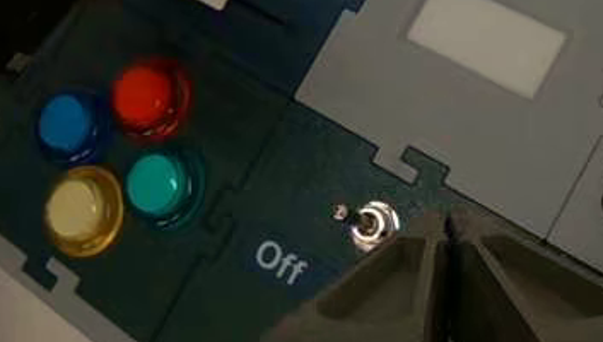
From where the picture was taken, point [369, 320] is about 9.0 centimetres away.
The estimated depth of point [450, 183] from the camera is 23.1 centimetres.
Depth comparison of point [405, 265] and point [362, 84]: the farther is point [362, 84].
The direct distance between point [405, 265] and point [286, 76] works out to 15.9 centimetres.
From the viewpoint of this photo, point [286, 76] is 25.8 centimetres away.
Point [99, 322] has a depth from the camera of 27.2 centimetres.
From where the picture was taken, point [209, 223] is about 26.1 centimetres away.
